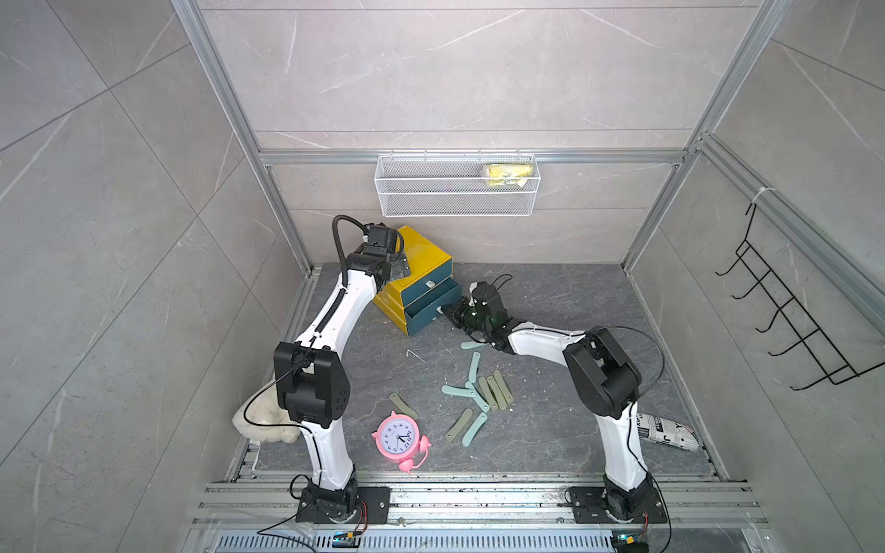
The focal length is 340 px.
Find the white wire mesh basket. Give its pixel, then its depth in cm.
(481, 185), 91.2 cm
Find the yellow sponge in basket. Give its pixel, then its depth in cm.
(498, 174), 86.5 cm
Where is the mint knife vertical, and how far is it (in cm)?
(473, 369), 96.0 cm
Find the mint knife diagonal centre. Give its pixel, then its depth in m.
(481, 404), 0.897 m
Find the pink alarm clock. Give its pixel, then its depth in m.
(398, 437), 0.822 m
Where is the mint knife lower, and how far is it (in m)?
(468, 438), 0.844 m
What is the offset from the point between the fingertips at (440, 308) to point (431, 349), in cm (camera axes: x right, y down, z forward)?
-2.9, 12.5, 4.5
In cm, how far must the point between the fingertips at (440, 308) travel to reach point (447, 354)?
14.5
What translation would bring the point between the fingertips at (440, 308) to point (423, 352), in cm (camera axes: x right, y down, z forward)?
-5.2, 13.4, 3.8
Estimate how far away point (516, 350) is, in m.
0.729
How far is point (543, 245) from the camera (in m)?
1.200
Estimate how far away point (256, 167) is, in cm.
93.7
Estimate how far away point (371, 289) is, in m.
0.627
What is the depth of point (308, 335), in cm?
51.9
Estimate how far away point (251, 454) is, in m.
0.846
